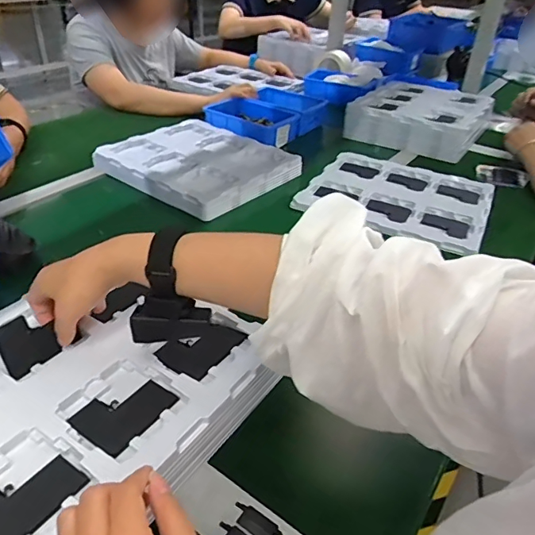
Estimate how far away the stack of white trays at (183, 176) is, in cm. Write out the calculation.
Edge pixels: (93, 154), (300, 173)
Real size: about 42.2 cm
Apparent size = sqrt((300 - 93)^2 + (173 - 154)^2) = 208 px
Focal length: about 470 px
Depth = focal length * real size / apparent size = 470 * 42.2 / 208 = 95.4 cm
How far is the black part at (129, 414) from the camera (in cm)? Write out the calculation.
Edge pixels: (88, 441), (154, 382)
Real size: about 8.0 cm
Apparent size = sqrt((154 - 88)^2 + (441 - 382)^2) = 89 px
Depth = focal length * real size / apparent size = 470 * 8.0 / 89 = 42.2 cm
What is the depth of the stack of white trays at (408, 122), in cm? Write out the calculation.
Edge pixels: (346, 105), (484, 130)
Real size: about 35.5 cm
Apparent size = sqrt((484 - 346)^2 + (130 - 105)^2) = 140 px
Depth = focal length * real size / apparent size = 470 * 35.5 / 140 = 119.2 cm
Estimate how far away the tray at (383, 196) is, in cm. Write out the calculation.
Edge pixels: (314, 177), (487, 223)
Real size: about 34.0 cm
Apparent size = sqrt((487 - 314)^2 + (223 - 177)^2) = 179 px
Depth = focal length * real size / apparent size = 470 * 34.0 / 179 = 89.3 cm
